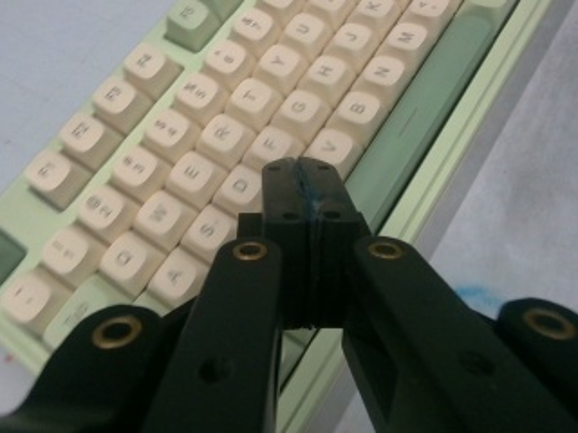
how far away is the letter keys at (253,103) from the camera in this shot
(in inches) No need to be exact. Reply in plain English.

About 6 inches from the camera.

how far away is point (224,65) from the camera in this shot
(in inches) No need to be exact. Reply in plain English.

About 6 inches from the camera.

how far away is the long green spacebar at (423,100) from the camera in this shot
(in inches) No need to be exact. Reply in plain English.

About 6 inches from the camera.

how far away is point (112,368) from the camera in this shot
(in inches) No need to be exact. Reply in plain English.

About 2 inches from the camera.

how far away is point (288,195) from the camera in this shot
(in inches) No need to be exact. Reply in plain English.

About 4 inches from the camera.

